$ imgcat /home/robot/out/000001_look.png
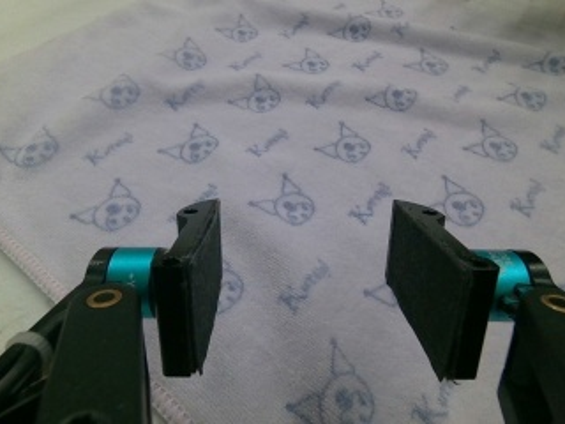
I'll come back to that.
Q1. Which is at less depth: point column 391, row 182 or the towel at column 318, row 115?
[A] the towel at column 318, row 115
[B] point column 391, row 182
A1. [B] point column 391, row 182

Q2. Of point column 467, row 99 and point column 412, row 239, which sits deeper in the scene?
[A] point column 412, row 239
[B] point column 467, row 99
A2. [B] point column 467, row 99

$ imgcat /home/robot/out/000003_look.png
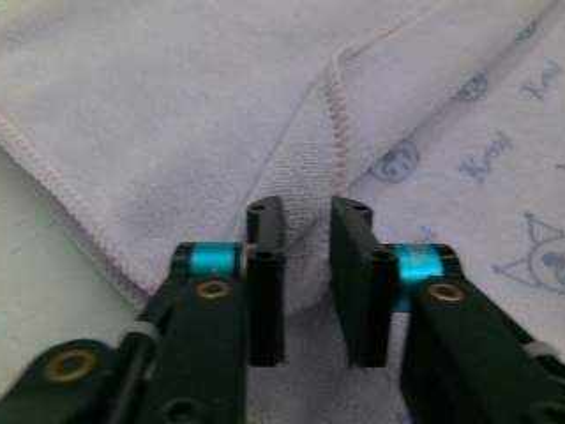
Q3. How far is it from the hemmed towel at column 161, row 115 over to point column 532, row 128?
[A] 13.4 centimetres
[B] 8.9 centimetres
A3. [A] 13.4 centimetres

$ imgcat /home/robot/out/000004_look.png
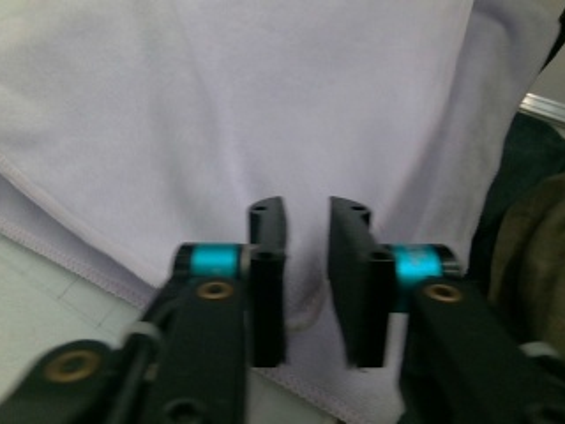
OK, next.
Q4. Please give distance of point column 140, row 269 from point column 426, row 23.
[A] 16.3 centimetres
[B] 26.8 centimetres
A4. [A] 16.3 centimetres

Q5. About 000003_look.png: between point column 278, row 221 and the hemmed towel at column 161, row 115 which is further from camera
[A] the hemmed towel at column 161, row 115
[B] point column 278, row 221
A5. [A] the hemmed towel at column 161, row 115

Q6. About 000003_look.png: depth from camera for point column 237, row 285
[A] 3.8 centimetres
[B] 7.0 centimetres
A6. [B] 7.0 centimetres

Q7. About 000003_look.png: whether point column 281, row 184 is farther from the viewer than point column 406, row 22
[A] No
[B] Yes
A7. [A] No

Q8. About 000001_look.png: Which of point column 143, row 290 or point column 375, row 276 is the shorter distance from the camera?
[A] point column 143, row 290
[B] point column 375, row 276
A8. [A] point column 143, row 290

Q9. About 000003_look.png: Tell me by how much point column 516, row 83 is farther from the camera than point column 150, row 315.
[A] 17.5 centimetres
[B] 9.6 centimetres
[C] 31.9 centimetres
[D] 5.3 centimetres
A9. [B] 9.6 centimetres

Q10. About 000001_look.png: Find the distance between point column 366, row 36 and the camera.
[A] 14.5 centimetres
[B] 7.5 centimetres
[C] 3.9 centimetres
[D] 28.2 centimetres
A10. [D] 28.2 centimetres

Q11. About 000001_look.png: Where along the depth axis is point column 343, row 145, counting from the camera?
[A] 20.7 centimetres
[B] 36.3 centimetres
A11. [A] 20.7 centimetres

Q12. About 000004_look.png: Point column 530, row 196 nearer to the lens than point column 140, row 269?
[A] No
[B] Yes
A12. [A] No

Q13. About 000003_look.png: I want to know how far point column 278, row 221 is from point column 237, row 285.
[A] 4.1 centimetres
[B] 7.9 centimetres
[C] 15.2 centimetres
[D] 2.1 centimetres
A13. [D] 2.1 centimetres

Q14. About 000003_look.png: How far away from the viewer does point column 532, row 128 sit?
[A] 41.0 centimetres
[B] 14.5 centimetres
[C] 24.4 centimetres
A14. [B] 14.5 centimetres

